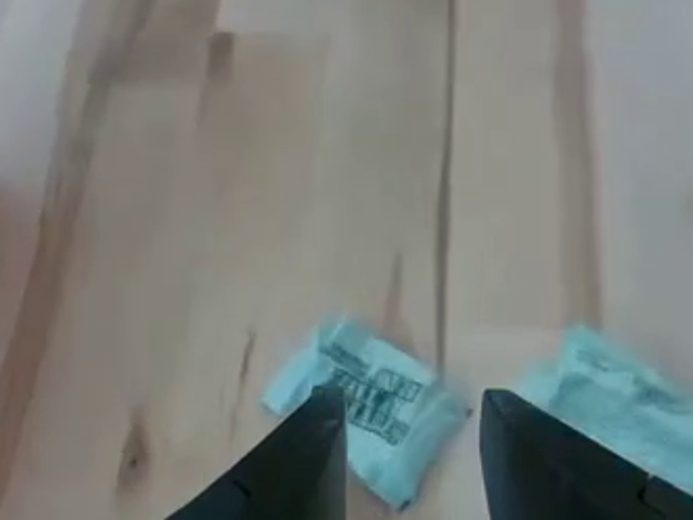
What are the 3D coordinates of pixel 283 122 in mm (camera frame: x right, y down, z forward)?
(-21, -45, 230)

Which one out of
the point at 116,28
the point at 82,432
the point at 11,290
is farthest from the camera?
the point at 116,28

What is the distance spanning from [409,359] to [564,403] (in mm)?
42

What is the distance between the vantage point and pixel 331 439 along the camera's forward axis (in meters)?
0.084

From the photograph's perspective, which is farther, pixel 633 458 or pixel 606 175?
pixel 606 175

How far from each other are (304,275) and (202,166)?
55 millimetres

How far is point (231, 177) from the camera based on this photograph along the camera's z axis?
0.731 feet

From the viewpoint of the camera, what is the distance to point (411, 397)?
176 mm

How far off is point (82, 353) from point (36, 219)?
0.053 m

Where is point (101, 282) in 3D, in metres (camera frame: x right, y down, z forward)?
(-0.076, 0.007, 0.211)

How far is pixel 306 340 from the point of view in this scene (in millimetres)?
194

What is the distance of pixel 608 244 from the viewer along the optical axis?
7.69 inches

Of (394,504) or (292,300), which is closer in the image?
(394,504)

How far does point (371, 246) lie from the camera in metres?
0.205

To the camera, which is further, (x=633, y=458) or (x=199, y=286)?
(x=199, y=286)

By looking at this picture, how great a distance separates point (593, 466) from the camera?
75 mm

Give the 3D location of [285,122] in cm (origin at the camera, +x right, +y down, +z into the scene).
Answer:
(-2.0, -4.5, 23.0)

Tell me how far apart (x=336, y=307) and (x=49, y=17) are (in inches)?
6.67

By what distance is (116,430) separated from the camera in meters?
0.189

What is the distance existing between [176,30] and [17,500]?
16.9 centimetres

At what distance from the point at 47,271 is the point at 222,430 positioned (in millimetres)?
81

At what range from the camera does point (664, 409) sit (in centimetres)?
16.4

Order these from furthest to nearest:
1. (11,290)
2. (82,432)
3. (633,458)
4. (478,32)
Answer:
1. (478,32)
2. (11,290)
3. (82,432)
4. (633,458)
